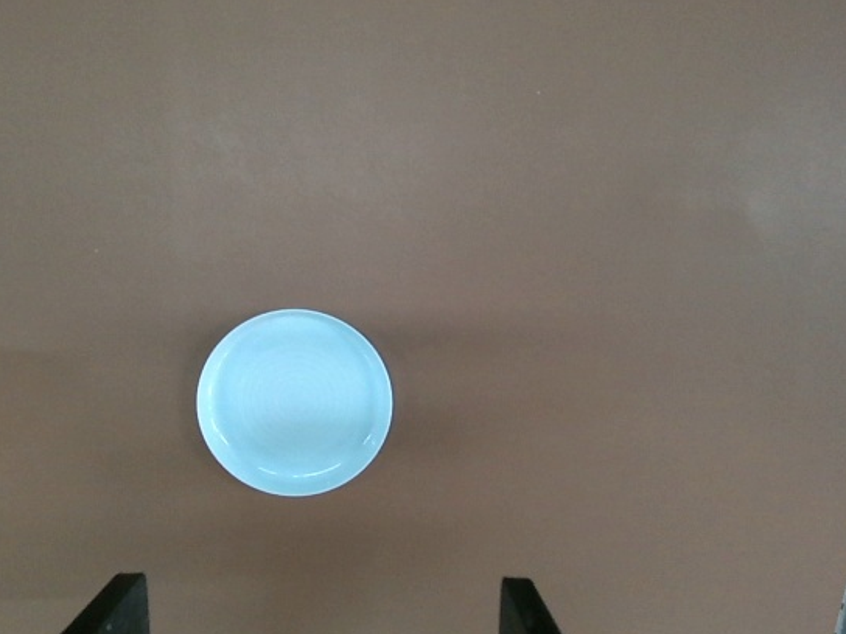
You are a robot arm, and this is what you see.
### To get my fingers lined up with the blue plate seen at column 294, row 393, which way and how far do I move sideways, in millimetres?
57mm to the left, roughly.

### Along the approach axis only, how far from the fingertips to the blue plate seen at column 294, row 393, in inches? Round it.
The blue plate seen at column 294, row 393 is 17in ahead.

